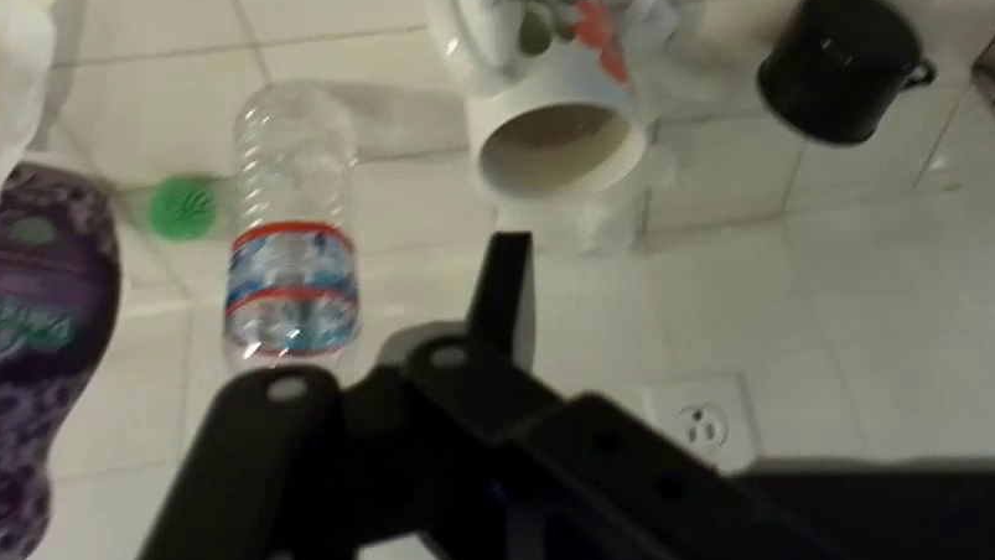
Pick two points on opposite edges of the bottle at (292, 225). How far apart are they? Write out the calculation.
Physical span: about 5.1 cm
Endpoints: (237, 225), (347, 225)
Span in the image = 347 - 237 = 110 px
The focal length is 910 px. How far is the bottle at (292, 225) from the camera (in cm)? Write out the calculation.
Distance = focal length * physical span / span in the image = 910 * 5.1 / 110 = 42.2 cm
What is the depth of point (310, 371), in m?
0.112
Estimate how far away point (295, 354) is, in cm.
40.3
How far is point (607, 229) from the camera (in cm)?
60.6
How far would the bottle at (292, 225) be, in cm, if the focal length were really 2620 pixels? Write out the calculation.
Distance = focal length * physical span / span in the image = 2620 * 5.1 / 110 = 121.5 cm
